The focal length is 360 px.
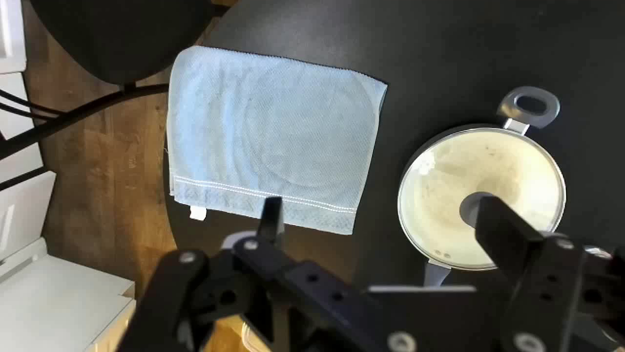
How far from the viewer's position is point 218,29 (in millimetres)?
657

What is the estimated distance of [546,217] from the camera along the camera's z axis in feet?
2.029

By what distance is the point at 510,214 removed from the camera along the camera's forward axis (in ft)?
0.454

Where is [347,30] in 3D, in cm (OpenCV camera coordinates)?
(5.8, -25.1, 61.5)

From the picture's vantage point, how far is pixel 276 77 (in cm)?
66.7

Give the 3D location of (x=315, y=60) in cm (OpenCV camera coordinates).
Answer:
(0.4, -20.9, 64.2)

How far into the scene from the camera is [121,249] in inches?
90.15

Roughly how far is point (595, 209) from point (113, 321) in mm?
2423

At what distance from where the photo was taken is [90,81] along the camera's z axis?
1852mm

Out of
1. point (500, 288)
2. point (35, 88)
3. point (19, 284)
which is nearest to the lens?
point (500, 288)

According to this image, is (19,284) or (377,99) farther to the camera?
(19,284)

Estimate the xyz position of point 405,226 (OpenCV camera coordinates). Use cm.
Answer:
(16.5, 8.9, 64.2)

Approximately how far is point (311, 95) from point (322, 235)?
0.295 m

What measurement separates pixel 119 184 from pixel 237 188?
5.424 feet

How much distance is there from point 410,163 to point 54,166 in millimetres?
2276

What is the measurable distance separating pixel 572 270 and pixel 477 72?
1.894 feet

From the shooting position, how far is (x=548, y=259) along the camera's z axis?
4.19 inches

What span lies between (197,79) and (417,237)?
514 millimetres

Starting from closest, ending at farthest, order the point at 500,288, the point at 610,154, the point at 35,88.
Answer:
the point at 610,154 < the point at 500,288 < the point at 35,88

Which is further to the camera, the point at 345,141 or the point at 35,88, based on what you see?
the point at 35,88

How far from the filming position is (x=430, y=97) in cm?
62.8

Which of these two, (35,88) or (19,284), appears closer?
(35,88)

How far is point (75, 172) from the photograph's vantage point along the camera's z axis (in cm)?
213.0
